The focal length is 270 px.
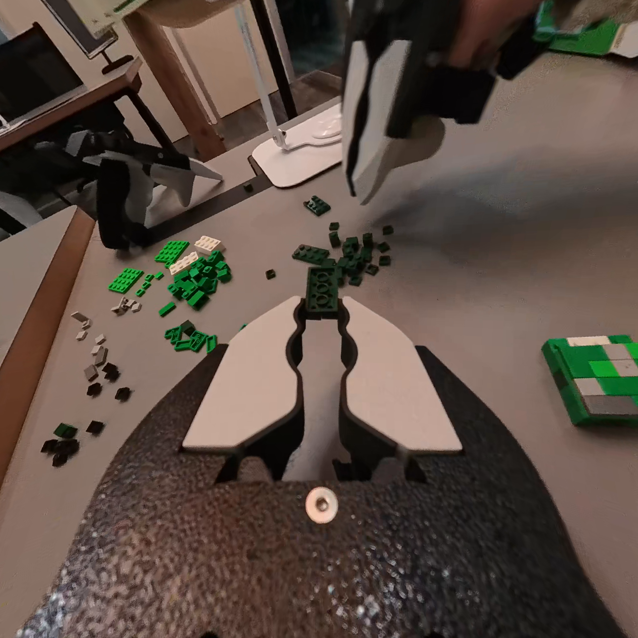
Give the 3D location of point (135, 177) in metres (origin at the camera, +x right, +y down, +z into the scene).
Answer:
(-0.226, -0.174, 0.329)

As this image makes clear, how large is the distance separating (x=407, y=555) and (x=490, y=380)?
0.127m

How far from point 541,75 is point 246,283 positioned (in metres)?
0.409

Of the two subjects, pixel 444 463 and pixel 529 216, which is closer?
pixel 444 463

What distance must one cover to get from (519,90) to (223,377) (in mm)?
434

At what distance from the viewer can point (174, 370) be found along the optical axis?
0.692 feet

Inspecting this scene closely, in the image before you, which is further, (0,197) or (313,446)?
(0,197)

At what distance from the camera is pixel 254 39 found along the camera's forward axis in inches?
105.89

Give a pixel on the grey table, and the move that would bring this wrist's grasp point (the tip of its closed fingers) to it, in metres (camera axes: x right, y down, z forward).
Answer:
(483, 276), offset (0.110, -0.020, 0.037)

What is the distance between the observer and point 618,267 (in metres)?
0.158

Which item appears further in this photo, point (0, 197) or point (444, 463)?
point (0, 197)

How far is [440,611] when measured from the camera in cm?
3.8

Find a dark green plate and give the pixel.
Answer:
(321, 289)

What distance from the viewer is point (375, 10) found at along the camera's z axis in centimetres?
14.9

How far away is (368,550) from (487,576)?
0.060ft

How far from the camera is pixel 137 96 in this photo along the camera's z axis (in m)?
1.366

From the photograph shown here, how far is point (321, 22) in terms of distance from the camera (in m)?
2.958

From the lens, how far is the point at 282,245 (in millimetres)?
264

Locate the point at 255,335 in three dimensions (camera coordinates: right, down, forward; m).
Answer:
(-0.024, 0.006, 0.099)
